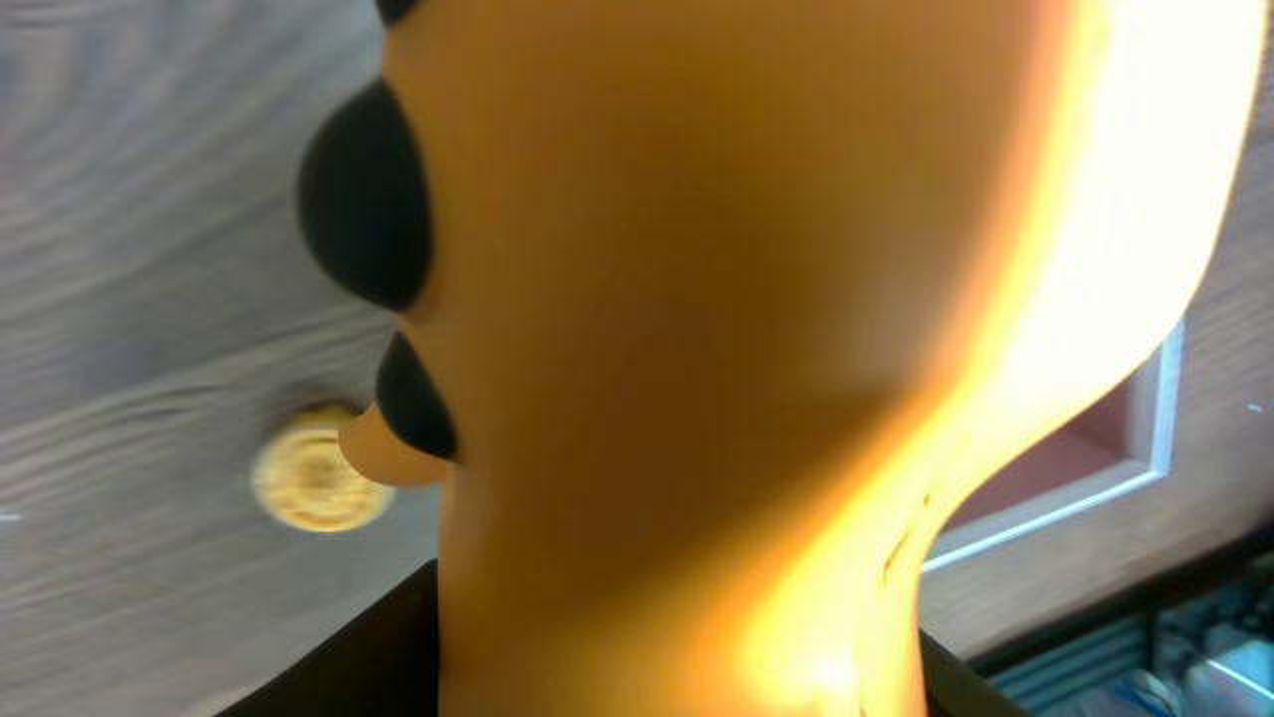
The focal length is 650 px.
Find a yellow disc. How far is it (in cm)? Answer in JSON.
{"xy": [317, 477], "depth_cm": 27.0}
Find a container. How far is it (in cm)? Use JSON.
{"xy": [1125, 477], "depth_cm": 28.5}
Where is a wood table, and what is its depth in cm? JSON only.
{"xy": [142, 239], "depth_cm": 24.6}
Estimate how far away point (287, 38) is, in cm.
23.3
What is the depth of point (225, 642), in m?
0.32
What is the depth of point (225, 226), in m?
0.25
